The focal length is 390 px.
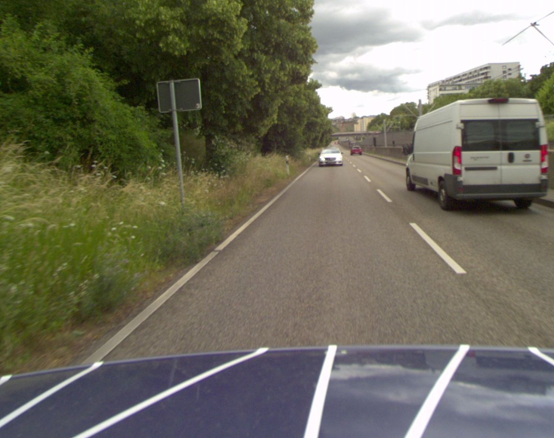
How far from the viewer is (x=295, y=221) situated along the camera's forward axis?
363 inches

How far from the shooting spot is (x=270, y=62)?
13.9 m

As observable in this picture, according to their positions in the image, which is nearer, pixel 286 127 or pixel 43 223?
pixel 43 223

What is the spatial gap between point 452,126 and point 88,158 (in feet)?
26.2

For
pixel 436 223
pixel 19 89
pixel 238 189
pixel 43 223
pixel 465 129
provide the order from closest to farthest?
pixel 43 223
pixel 465 129
pixel 436 223
pixel 19 89
pixel 238 189

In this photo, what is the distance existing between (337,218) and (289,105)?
18.1 metres

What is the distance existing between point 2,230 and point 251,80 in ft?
30.8

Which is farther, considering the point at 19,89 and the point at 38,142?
the point at 19,89

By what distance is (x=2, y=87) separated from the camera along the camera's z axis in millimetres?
9109

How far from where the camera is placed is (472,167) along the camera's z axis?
6514mm

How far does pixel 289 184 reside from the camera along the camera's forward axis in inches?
712

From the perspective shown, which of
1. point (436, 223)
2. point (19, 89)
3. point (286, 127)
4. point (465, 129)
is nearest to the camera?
point (465, 129)

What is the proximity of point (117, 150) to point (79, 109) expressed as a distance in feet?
3.81

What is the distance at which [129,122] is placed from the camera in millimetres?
9900

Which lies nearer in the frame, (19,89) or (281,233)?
(281,233)

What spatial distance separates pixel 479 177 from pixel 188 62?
355 inches

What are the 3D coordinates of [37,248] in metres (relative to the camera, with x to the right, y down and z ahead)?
(-2.57, 0.27, 4.88)

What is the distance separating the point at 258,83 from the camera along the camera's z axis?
1331cm

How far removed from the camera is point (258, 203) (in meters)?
12.5

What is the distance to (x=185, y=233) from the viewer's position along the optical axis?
719cm

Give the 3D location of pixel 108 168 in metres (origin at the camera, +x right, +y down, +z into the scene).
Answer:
(-3.99, -1.28, 10.16)

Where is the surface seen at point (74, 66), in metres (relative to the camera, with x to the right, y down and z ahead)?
(-4.31, -3.34, 8.76)

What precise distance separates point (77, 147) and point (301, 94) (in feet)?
67.6
